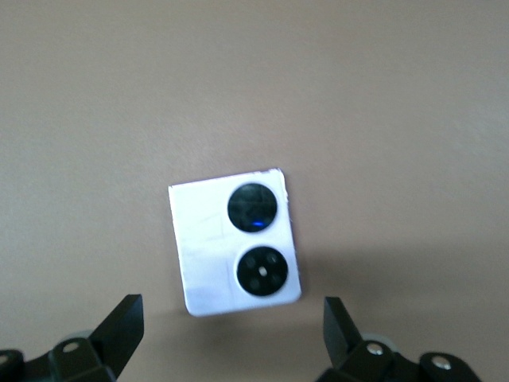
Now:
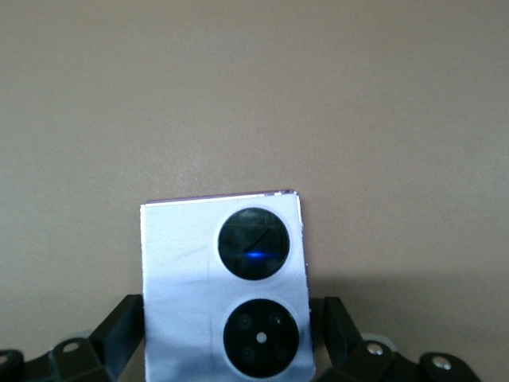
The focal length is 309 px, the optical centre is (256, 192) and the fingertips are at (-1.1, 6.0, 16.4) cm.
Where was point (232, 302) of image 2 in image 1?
[240, 250]
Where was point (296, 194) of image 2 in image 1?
[280, 171]
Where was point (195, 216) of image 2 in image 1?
[209, 192]
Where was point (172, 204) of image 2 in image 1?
[191, 184]
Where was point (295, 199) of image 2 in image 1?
[280, 174]
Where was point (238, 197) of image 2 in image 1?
[239, 176]
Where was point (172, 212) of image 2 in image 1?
[192, 190]
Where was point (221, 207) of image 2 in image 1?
[227, 184]
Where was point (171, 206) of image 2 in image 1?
[191, 186]
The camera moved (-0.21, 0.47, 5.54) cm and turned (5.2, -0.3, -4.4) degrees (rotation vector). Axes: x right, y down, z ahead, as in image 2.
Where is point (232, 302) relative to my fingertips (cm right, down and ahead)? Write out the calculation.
Same point in image 1: (240, 250)
Lens distortion: small
With the camera's turn undone = (240, 250) rotated by (-5.2, 0.3, 4.4) degrees = (236, 278)
Disparity in y = 278 - 302 = -24 px
Pixels from centre = 278 - 192 = 86 px
Depth = (focal length · move down - pixels from centre · move ahead) / disparity = (309 · 0.47 - 86 · 5.54) / (-24) = (145.23 - 476.44) / (-24) = -331.21 / (-24) = 13.8 cm
Right of the camera = (x - centre x) · depth / focal length = (232 - 256) · 13.8 / 309 = -1.1 cm
Down from the camera = (y - centre y) · depth / focal length = (302 - 192) · 13.8 / 309 = 4.9 cm
Offset = (right, down, depth) - fingertips = (-1.1, 4.9, 13.8) - (-1.1, 6.0, 16.4) = (0.0, -1.1, -2.6) cm
Between the fingers? maybe
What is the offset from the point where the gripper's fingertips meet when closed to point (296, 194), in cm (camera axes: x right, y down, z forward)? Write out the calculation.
Same point in image 1: (280, 171)
Lens distortion: small
With the camera's turn undone = (280, 171) rotated by (-5.2, 0.3, 4.4) degrees = (282, 201)
Disparity in x = 282 - 296 = -14 px
Pixels from centre = 282 - 256 = 26 px
Depth = (focal length · move right - pixels from centre · move ahead) / disparity = (309 · (-0.21) - 26 · 5.54) / (-14) = (-64.89 - 144.04) / (-14) = -208.93 / (-14) = 14.9 cm
Right of the camera = (x - centre x) · depth / focal length = (296 - 256) · 14.9 / 309 = 1.9 cm
Down from the camera = (y - centre y) · depth / focal length = (194 - 192) · 14.9 / 309 = 0.1 cm
Offset = (right, down, depth) - fingertips = (1.9, 0.1, 14.9) - (-1.1, 6.0, 16.4) = (3.0, -5.9, -1.5) cm
Between the fingers? no
